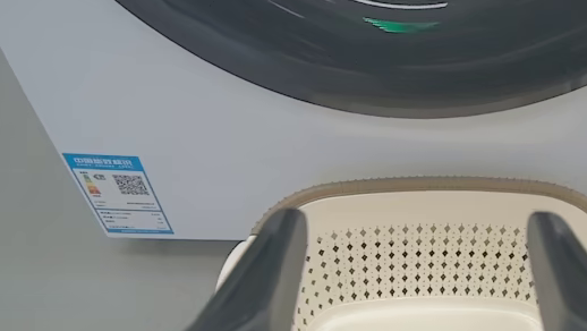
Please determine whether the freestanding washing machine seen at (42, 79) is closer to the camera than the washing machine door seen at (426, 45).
no
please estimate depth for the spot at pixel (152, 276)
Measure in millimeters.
The camera is 543 millimeters from the spot at pixel (152, 276).
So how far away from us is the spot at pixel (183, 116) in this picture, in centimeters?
Its depth is about 43.0 centimeters.
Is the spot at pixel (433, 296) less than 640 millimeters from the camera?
yes
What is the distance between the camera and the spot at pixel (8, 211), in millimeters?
606 millimeters, roughly.
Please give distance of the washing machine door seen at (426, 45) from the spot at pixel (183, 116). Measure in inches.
~7.5 inches
